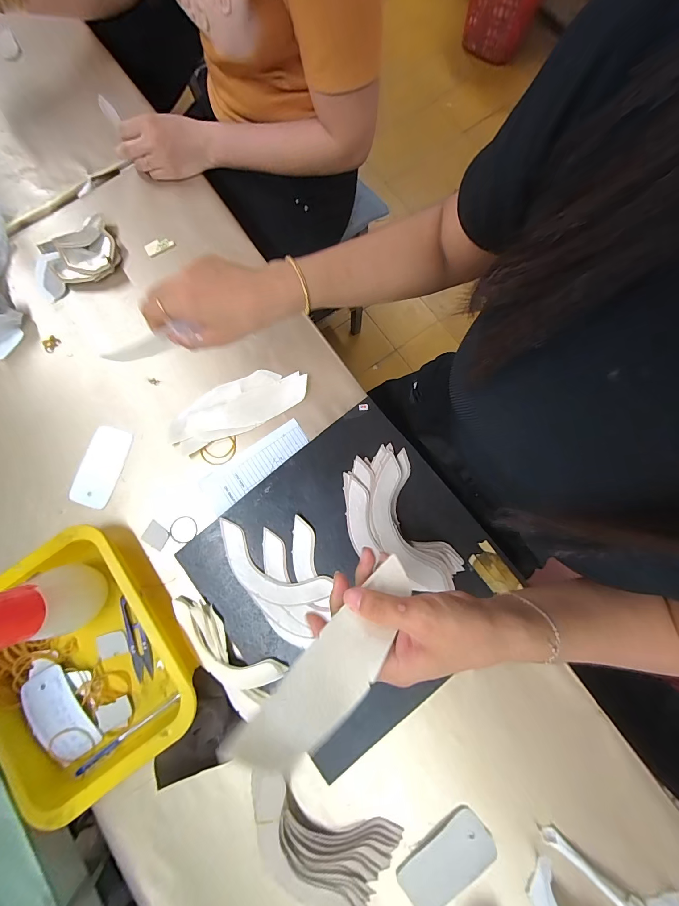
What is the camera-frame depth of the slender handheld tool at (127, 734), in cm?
37.8
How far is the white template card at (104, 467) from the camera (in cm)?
44.2
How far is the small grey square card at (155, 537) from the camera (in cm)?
41.9
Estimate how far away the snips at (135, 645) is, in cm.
39.7
